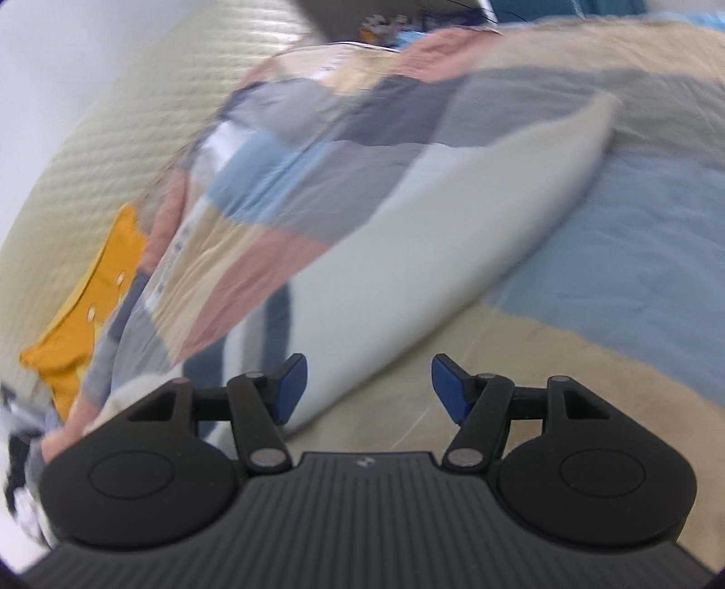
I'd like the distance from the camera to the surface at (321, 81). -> The camera is 23.3 inches from the surface at (321, 81).
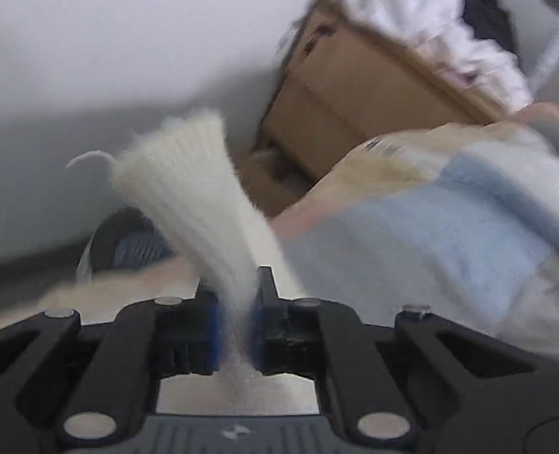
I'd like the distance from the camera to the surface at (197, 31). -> The camera is 26.6 inches from the surface at (197, 31).
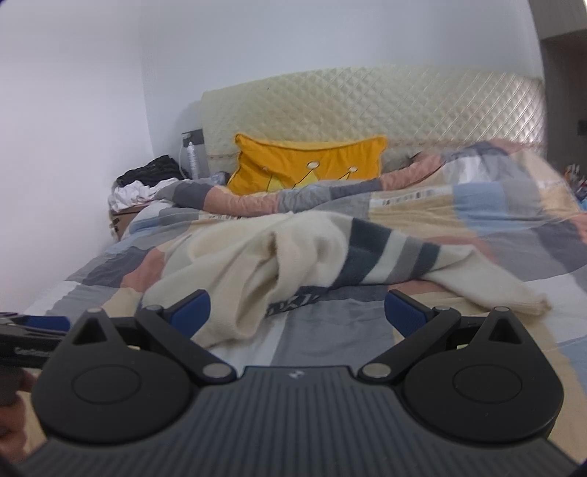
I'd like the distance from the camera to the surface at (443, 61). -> The camera is 38.9 inches from the surface at (443, 61).
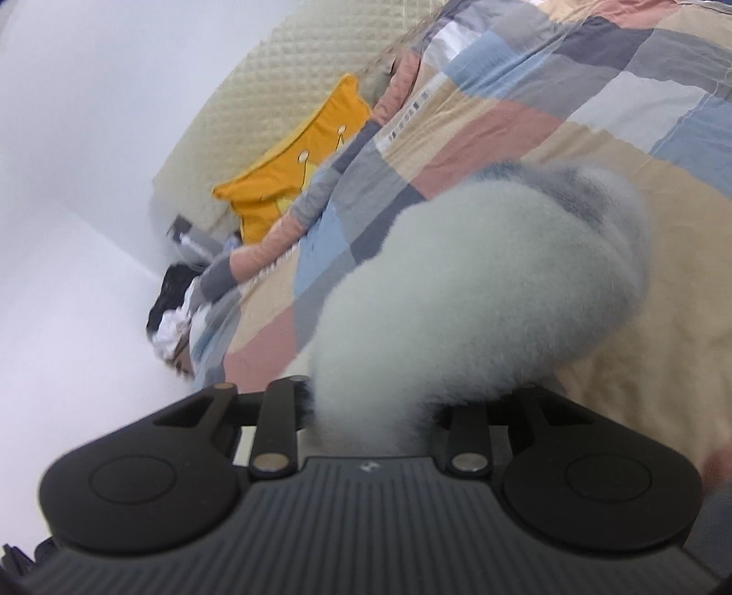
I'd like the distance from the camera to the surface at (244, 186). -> The camera is 42.8 inches from the surface at (244, 186).
